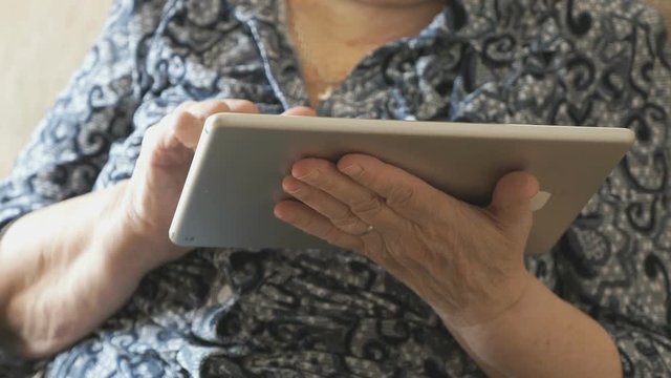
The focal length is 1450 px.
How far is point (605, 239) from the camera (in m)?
0.99
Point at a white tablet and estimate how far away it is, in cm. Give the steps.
Position in the image: (406, 145)
Edges: (186, 183), (623, 154)
Apparent span = sqrt((623 - 186)^2 + (183 - 154)^2) = 438 px
Physical span: about 24.0 cm
Distance = focal length * physical span / apparent span = 1450 * 24.0 / 438 = 79.5 cm
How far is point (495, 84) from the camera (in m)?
1.00
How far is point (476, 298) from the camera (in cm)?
89.2
